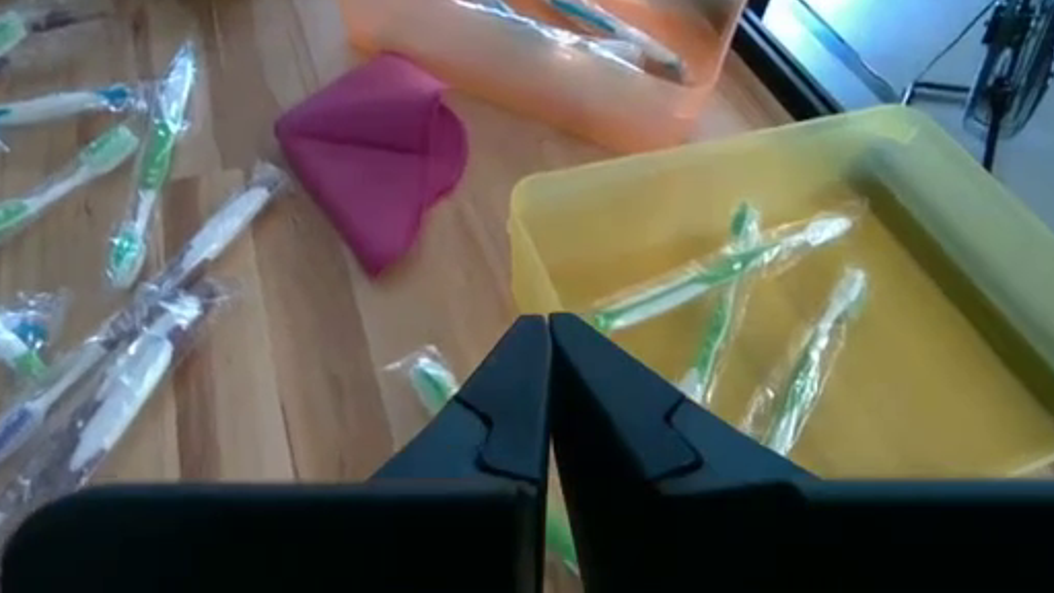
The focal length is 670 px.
the magenta cloth width, estimated (inches) = 3.7
lens-to-yellow bin at [980, 384] distance (inches) = 13.3
the magenta cloth depth (from camera) (inches) = 15.1
